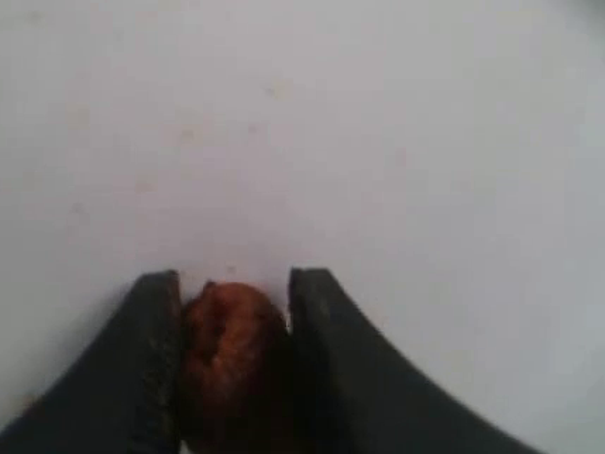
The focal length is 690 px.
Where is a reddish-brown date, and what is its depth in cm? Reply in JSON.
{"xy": [233, 391], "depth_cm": 10.1}
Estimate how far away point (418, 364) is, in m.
0.137
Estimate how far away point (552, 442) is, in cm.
14.6
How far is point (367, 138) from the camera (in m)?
0.123
